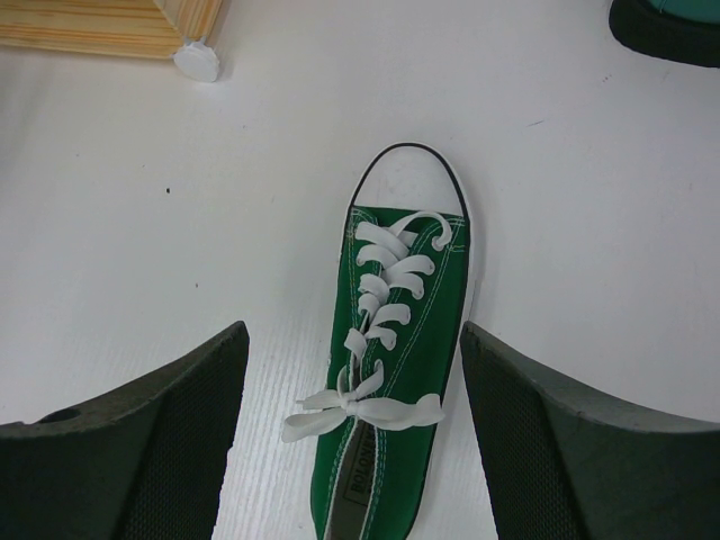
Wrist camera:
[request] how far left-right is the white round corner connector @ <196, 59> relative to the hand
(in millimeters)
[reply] Left 131 millimeters.
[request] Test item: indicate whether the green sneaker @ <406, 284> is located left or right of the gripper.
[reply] Right.
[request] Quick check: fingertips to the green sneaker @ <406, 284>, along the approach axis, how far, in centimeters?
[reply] About 8 centimeters.
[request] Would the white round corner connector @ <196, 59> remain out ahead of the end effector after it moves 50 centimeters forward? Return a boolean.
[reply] False
